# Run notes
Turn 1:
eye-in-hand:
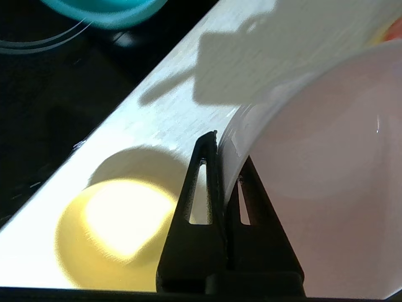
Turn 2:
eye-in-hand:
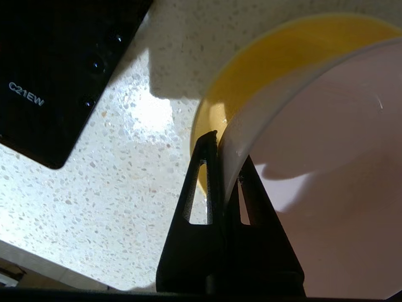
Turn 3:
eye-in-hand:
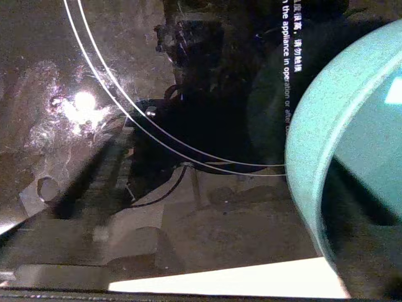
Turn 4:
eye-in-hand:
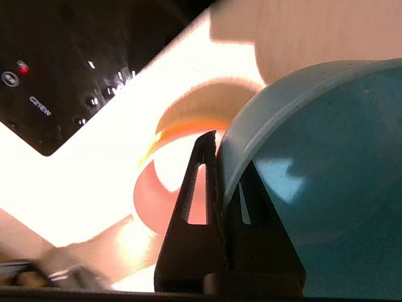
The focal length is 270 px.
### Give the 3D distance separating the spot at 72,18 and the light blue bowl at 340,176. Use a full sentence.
The distance of the spot at 72,18 from the light blue bowl at 340,176 is about 223 mm.

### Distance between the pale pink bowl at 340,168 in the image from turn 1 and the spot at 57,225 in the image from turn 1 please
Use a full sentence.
The vector from the pale pink bowl at 340,168 in the image from turn 1 to the spot at 57,225 in the image from turn 1 has a length of 242 mm.

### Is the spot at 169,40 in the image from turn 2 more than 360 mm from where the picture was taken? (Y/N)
N

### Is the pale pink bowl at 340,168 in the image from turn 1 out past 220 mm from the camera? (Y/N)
N

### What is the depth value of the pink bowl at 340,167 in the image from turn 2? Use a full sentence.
The z-distance from the camera to the pink bowl at 340,167 in the image from turn 2 is 178 mm.

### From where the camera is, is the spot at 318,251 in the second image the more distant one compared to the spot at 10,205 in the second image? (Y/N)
N

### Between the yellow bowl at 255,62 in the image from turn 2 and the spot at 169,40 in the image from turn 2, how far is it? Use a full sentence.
The actual distance between the spot at 169,40 in the image from turn 2 and the yellow bowl at 255,62 in the image from turn 2 is close to 51 mm.

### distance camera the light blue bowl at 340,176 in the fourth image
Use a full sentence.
From the look of it, the light blue bowl at 340,176 in the fourth image is 158 mm from the camera.

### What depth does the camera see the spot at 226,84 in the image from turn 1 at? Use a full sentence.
The depth at the spot at 226,84 in the image from turn 1 is 253 mm.

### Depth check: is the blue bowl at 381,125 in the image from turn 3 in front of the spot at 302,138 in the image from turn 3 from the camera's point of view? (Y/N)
N

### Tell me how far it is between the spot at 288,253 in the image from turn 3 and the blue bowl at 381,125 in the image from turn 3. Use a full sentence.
The estimated distance from the blue bowl at 381,125 in the image from turn 3 to the spot at 288,253 in the image from turn 3 is 87 mm.

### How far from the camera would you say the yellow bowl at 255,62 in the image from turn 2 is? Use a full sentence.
The yellow bowl at 255,62 in the image from turn 2 is at a depth of 159 mm.

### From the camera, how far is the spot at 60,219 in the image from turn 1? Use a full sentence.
Looking through the camera, the spot at 60,219 in the image from turn 1 is about 251 mm away.

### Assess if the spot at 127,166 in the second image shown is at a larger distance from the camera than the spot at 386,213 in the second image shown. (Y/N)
Y

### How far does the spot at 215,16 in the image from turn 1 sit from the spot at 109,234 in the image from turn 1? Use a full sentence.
The direct distance between the spot at 109,234 in the image from turn 1 and the spot at 215,16 in the image from turn 1 works out to 227 mm.

